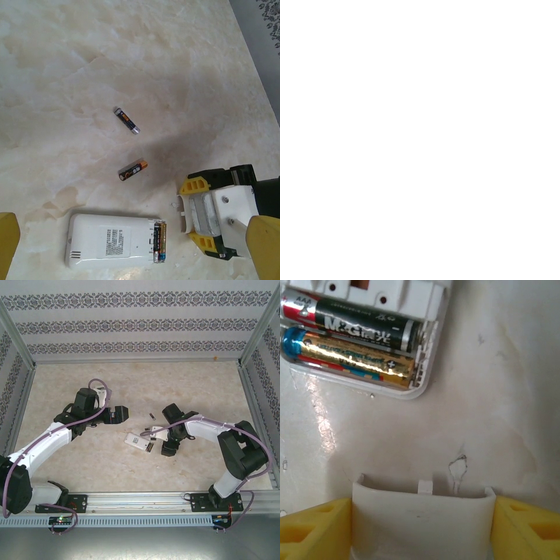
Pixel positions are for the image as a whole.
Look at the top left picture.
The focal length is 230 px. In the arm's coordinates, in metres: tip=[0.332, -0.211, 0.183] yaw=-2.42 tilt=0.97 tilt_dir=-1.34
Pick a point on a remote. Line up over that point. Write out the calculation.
Remote: pixel (112, 239)
Spot straight below the gripper: (34, 226)
Gap right in the image: about 0.077 m
Gap up in the image: about -0.012 m
Image right, in the arm's axes = (cos(yaw), sin(yaw)) = (cos(-2.42), sin(-2.42)) = (-0.751, -0.661)
Image up, in the arm's axes = (-sin(yaw), cos(yaw)) = (0.661, -0.751)
Move = gap right * image right + gap up * image up = 0.077 * (-0.751, -0.661) + (-0.012) * (0.661, -0.751) = (-0.066, -0.042) m
Target = tip + move = (0.332, -0.211) + (-0.066, -0.042) = (0.266, -0.253) m
Length of the move = sqrt((-0.066)^2 + (-0.042)^2) = 0.078 m
Already lined up (within 0.02 m)? 0.078 >= 0.02, so no
